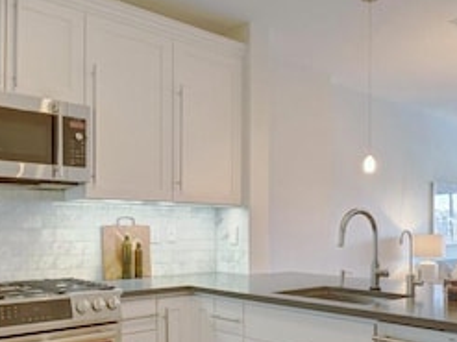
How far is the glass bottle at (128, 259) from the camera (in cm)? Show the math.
Opposite edges: (128, 234), (128, 279)
Real size: about 28.7 cm
Apparent size = 279 - 234 = 45 px
Focal length: about 530 px
Depth = focal length * real size / apparent size = 530 * 28.7 / 45 = 338.0 cm
